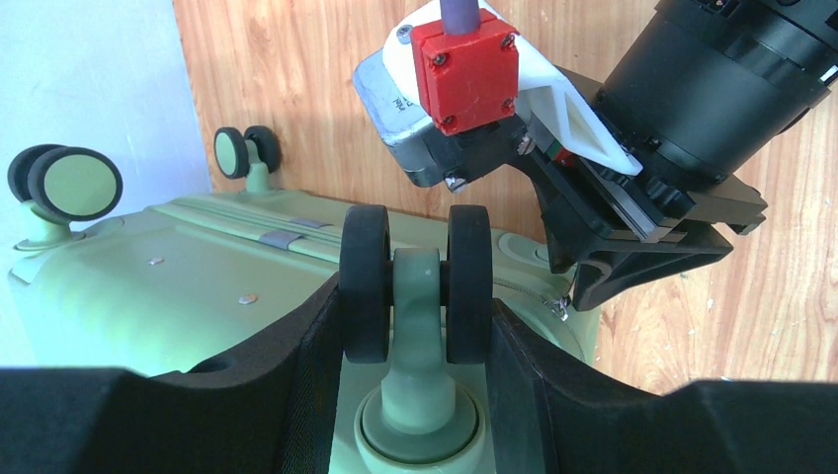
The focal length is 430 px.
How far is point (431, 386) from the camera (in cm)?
13.0
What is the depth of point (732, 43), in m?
0.121
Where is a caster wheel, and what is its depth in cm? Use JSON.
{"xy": [231, 148], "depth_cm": 43.2}
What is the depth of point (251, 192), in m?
0.449
